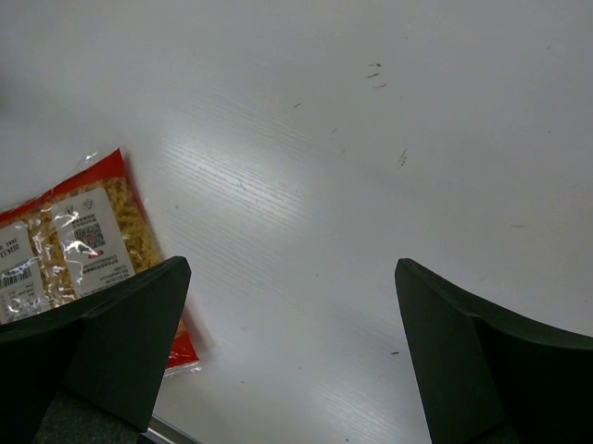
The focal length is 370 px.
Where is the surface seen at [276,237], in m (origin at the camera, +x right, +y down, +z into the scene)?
(-0.028, 0.017, 0.356)

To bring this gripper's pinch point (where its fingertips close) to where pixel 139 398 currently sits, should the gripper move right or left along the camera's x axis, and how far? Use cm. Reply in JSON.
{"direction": "left", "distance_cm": 4.3}

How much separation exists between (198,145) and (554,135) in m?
0.342

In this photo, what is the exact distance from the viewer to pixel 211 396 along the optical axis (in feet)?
1.153

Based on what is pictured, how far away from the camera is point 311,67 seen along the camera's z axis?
0.366 metres

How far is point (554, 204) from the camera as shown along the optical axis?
12.83 inches

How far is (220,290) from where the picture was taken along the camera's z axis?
1.177ft

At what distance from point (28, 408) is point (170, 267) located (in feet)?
0.219

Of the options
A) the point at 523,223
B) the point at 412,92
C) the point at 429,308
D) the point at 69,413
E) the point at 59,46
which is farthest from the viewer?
the point at 59,46

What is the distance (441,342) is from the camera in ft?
0.329

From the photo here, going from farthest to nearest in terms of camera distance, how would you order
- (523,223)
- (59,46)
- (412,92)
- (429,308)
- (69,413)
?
(59,46), (412,92), (523,223), (429,308), (69,413)

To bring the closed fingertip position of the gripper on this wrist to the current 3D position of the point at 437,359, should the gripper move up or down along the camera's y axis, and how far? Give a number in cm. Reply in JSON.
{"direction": "down", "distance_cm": 2.1}

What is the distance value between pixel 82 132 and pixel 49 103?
0.186ft

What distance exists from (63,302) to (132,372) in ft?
0.910

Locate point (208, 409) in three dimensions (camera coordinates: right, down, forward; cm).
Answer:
(-9.4, 18.5, 35.1)

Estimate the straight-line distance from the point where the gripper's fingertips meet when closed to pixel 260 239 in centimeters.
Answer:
21.2

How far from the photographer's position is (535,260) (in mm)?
324

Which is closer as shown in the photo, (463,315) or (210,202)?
(463,315)

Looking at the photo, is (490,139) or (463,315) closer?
(463,315)

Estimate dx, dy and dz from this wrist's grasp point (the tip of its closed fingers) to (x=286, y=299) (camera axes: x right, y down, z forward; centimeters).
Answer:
(-1.1, 5.8, 20.1)

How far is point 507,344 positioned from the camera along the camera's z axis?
68mm

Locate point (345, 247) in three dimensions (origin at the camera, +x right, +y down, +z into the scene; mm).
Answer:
(38, 27, 347)

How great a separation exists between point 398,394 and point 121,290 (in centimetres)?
29.9

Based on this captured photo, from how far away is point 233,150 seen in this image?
14.54 inches

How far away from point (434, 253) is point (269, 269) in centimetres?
15.6

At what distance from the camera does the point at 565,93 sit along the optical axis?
0.332 m
